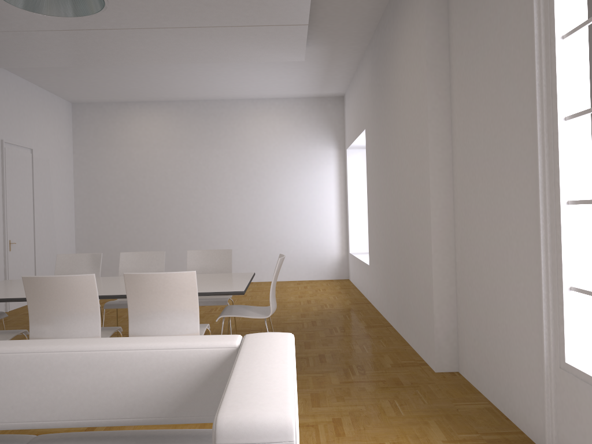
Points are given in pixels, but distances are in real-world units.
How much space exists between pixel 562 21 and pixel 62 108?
8.86m

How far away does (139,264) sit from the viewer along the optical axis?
5369mm

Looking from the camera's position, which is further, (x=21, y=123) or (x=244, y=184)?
(x=244, y=184)

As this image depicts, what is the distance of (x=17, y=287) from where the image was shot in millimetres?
4388

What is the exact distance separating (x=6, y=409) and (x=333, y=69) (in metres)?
7.03

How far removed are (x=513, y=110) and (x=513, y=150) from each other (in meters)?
0.23

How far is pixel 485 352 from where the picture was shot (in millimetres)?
3457

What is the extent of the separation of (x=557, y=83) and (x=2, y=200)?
7.27 metres

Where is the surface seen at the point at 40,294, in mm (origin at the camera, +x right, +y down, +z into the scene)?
(-1679, 547, 3364)

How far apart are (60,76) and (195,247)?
12.3ft

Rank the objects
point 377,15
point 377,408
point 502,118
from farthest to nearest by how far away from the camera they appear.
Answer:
point 377,15
point 377,408
point 502,118

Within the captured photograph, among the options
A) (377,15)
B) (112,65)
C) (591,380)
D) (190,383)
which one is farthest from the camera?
(112,65)

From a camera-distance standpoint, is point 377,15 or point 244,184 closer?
point 377,15

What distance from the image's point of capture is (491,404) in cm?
334

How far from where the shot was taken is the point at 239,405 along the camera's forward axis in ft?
3.80

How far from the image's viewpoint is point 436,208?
4.05m

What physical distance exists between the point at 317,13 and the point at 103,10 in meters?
3.71

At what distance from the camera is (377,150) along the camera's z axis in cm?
636

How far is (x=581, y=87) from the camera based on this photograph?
92.2 inches

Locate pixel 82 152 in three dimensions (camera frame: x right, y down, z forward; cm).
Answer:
(-405, -111, 974)

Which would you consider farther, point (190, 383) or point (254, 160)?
point (254, 160)

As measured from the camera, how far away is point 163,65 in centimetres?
749

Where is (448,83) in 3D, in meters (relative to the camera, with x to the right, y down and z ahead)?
(1.20, -1.01, 4.05)
